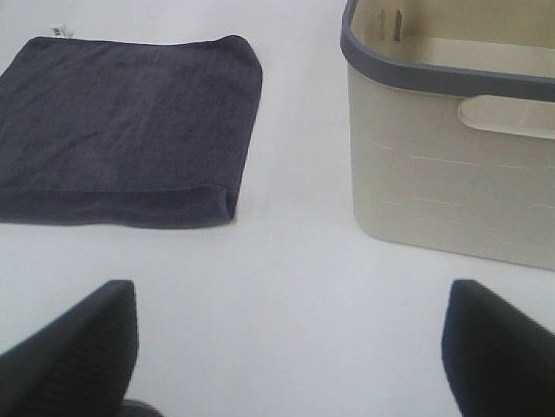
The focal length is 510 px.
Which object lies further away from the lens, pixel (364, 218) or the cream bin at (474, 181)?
pixel (364, 218)
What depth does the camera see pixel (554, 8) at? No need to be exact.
560 millimetres
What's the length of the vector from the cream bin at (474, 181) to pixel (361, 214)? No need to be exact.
111 millimetres
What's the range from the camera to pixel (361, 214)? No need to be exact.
442 millimetres
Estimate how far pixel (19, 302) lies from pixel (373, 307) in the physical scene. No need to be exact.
296 millimetres
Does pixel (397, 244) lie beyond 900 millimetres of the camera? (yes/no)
no
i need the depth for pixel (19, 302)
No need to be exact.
446 millimetres
